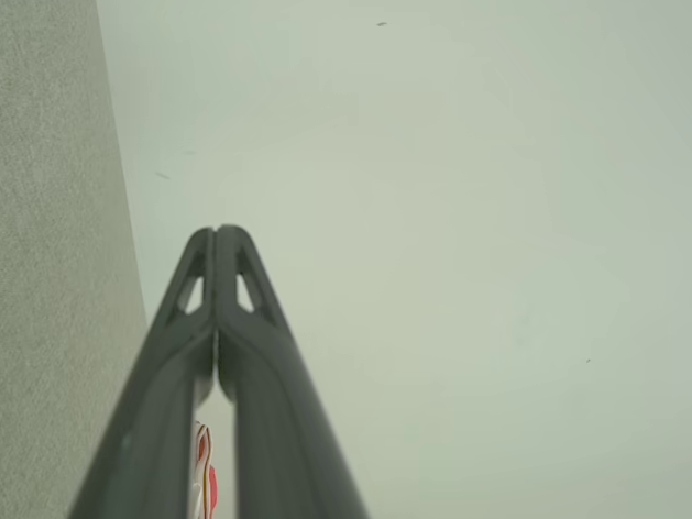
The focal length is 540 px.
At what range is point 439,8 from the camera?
38.1cm

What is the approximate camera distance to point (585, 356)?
51.1cm

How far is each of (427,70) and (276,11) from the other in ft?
0.379

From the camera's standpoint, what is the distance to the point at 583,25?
1.286 feet

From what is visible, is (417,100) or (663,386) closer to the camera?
(417,100)

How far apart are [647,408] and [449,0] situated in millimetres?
393

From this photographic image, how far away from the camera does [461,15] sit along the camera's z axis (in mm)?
381

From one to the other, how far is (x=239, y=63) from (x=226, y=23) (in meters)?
0.030

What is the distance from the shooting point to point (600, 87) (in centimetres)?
41.0

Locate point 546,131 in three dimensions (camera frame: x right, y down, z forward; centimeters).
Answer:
(13.7, -9.1, 41.0)

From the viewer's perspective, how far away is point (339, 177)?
0.426 meters

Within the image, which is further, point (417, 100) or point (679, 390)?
point (679, 390)

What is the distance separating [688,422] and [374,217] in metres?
0.351

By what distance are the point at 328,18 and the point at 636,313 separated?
334mm

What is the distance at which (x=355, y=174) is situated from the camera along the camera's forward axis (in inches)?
16.68

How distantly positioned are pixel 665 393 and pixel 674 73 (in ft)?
0.910

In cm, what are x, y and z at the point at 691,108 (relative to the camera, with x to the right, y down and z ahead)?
(23.0, -10.4, 41.3)

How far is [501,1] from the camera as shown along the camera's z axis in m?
0.378

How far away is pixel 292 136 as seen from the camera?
41.4 cm

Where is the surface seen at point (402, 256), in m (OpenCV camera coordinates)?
(0.043, -0.003, 0.451)
